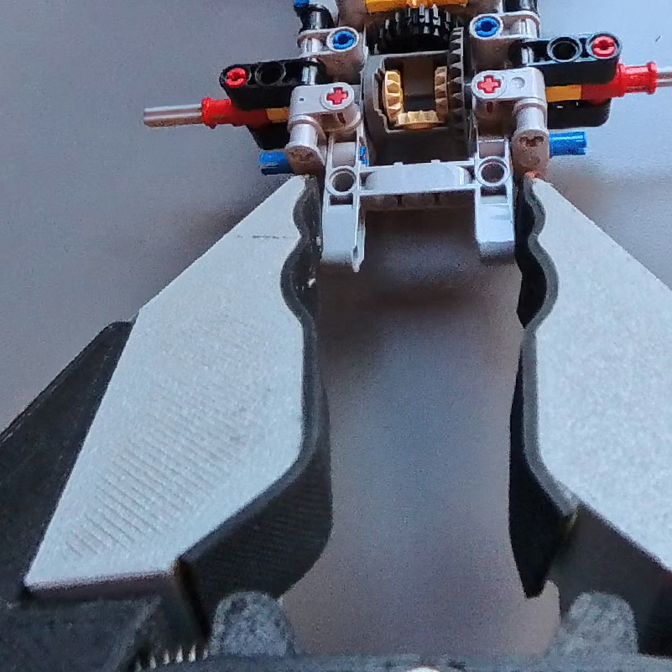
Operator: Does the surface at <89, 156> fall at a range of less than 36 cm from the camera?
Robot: yes
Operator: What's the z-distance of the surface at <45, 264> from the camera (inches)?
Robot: approximately 7.9 in
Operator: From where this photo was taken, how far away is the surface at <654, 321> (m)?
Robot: approximately 0.089 m
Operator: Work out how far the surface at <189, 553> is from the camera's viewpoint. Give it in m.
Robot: approximately 0.070 m
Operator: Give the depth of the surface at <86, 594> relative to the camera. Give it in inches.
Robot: approximately 2.7 in
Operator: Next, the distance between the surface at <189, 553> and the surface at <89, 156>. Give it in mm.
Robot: approximately 165 mm
